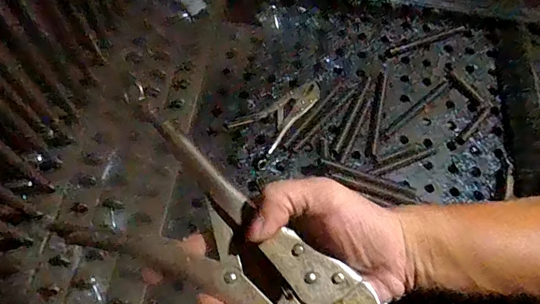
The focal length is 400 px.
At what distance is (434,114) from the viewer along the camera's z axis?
899 mm

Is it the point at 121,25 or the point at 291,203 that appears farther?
the point at 121,25

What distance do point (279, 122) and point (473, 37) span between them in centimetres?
51.2

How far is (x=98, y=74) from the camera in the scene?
0.735m

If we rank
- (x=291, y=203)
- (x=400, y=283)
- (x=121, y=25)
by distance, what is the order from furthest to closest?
(x=121, y=25) > (x=400, y=283) > (x=291, y=203)

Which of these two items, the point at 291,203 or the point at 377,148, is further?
the point at 377,148

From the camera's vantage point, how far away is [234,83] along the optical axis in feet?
2.907

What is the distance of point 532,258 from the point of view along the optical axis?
10.30 inches

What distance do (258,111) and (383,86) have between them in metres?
0.288

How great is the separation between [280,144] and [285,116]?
67mm

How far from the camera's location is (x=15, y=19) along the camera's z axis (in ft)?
2.152

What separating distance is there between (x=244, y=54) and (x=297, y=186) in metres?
0.719

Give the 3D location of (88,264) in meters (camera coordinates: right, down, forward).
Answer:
(-0.294, 0.182, 0.656)

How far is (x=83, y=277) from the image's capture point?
0.647 metres

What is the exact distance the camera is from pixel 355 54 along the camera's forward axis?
0.941 metres

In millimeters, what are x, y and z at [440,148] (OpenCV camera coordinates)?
(362, -7, 860)

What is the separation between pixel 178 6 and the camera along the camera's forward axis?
0.855m

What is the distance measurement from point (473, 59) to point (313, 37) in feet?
1.234

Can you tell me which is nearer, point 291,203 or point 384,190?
point 291,203

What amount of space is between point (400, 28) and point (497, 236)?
2.654 ft

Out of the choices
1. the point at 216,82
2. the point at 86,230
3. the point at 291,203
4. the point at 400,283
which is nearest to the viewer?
the point at 291,203

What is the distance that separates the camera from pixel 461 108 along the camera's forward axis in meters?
0.912

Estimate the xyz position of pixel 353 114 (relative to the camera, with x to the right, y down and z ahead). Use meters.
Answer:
(0.180, -0.081, 0.875)
